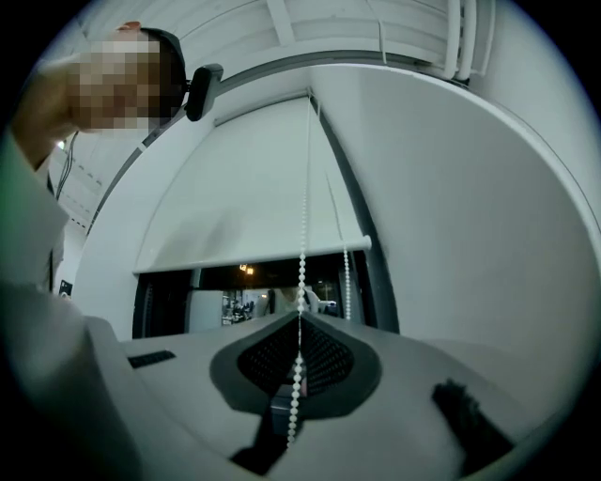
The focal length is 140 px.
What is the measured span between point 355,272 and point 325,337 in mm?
210

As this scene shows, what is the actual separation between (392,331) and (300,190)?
318 mm

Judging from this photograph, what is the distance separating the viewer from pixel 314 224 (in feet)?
0.848

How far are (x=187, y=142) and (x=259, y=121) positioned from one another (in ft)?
1.469

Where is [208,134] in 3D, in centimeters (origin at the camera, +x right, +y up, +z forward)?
(-66.2, 74.6, 75.6)

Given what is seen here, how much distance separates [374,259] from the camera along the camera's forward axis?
0.229 metres

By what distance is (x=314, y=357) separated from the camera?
8.2 cm

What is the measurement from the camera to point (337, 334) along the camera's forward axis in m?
0.067

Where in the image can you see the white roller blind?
(245, 208)

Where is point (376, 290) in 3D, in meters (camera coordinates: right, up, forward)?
(0.121, -0.082, 0.208)

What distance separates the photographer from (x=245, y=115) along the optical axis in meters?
0.774

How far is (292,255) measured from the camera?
240 mm

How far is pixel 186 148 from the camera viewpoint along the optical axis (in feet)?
1.953

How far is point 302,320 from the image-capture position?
94 millimetres
